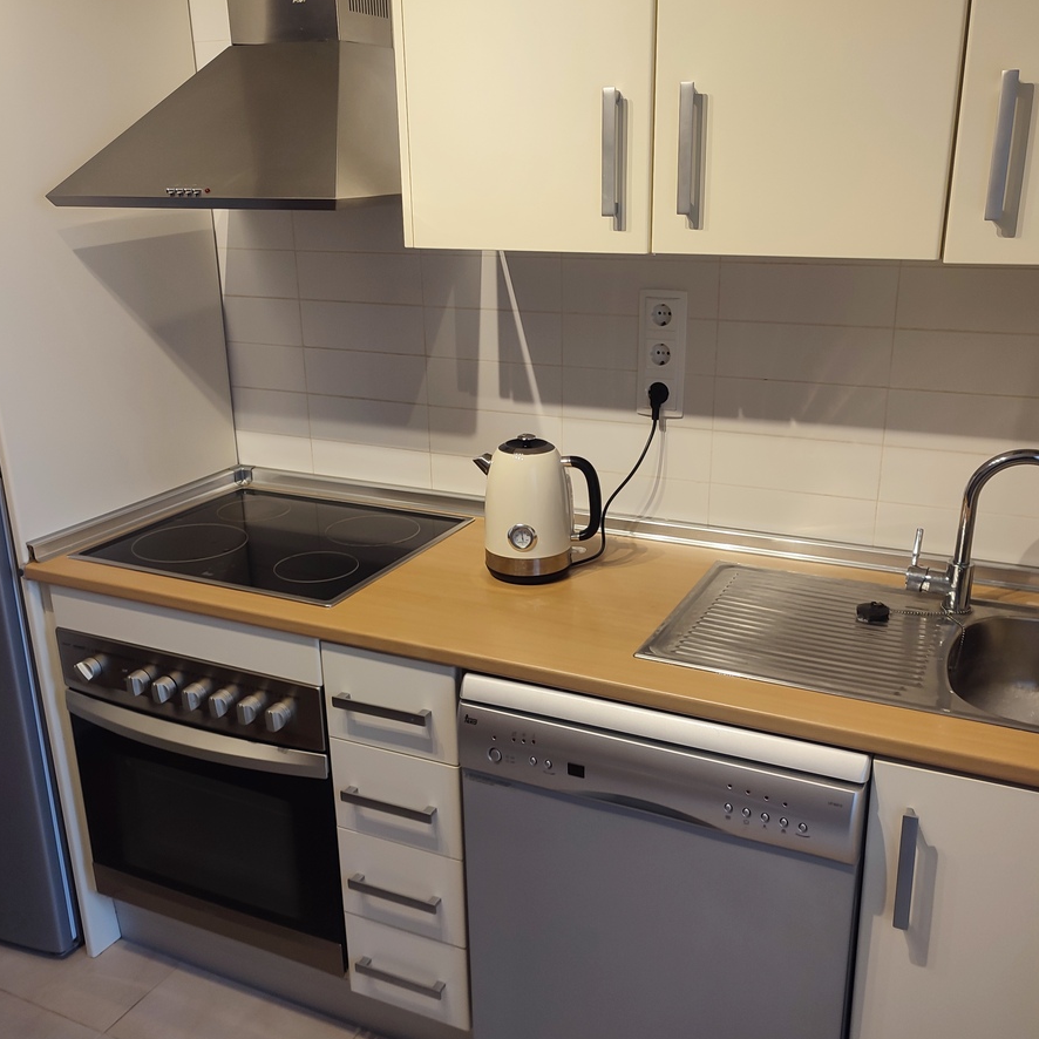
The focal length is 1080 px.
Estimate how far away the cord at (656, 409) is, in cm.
196.3
